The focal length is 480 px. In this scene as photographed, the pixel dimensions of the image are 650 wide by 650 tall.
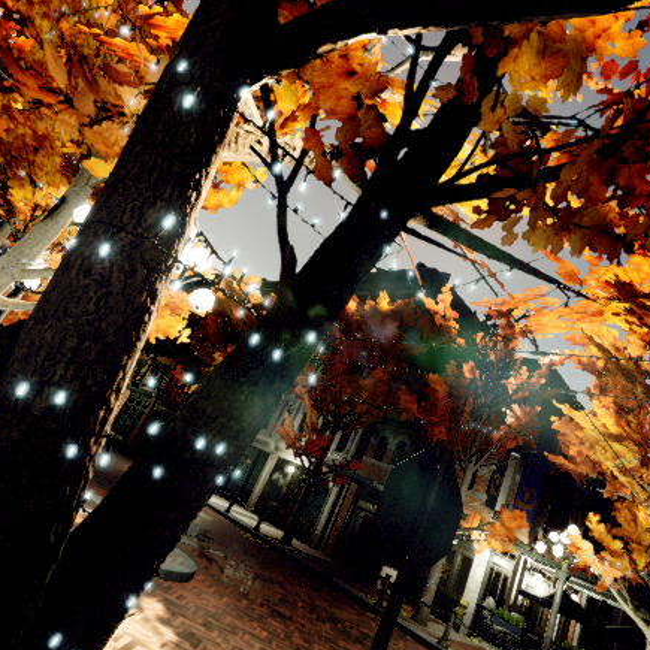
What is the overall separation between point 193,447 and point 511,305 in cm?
249

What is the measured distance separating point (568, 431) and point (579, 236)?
38.4ft

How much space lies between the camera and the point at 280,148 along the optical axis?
138 centimetres

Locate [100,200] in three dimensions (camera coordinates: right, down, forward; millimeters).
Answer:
(-519, -290, 1135)

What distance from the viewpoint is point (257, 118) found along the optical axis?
2.17 meters

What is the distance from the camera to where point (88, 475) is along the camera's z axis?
109 cm

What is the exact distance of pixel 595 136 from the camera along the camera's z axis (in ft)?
5.08

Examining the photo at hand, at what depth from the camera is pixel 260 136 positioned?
1399 millimetres

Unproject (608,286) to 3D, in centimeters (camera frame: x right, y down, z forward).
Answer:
(186, -26, 303)

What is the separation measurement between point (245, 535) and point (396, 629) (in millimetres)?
6094

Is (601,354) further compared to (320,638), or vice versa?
(601,354)

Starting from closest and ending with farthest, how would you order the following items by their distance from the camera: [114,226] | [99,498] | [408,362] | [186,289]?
[114,226] < [99,498] < [408,362] < [186,289]

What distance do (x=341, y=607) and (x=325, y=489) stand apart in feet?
34.8

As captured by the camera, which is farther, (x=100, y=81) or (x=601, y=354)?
(x=601, y=354)

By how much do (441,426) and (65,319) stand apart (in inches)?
584

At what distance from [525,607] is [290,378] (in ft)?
69.5

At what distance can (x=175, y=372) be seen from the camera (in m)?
25.1

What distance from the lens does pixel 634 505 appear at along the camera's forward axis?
10781 mm

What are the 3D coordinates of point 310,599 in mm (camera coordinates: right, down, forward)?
(-297, 5920, 10407)

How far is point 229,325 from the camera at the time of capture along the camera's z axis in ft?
82.4

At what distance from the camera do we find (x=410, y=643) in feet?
35.2

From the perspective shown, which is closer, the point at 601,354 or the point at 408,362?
the point at 601,354

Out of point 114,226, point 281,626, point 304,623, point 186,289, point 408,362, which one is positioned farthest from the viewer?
point 186,289
